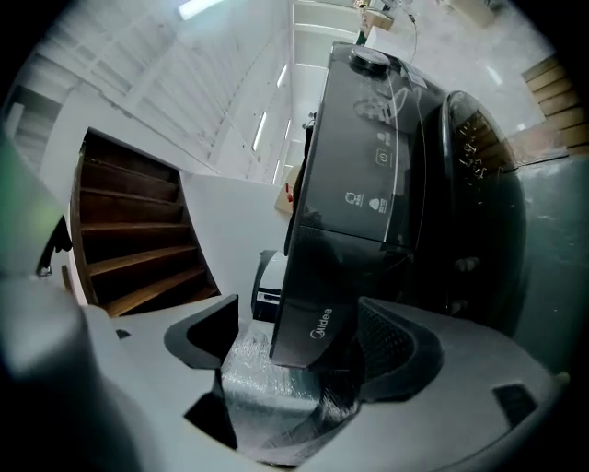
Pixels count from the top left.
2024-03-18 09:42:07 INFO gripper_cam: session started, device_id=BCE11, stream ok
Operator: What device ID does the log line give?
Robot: The device ID in the log line is BCE11.
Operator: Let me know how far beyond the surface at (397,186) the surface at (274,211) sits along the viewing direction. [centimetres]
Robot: 141.2 cm
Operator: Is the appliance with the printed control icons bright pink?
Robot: No, the appliance is black.
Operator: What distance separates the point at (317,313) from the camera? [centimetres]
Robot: 13.7 cm
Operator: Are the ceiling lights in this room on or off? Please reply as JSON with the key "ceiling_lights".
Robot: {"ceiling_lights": "on"}
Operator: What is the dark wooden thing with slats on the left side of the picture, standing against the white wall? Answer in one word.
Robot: Shelf
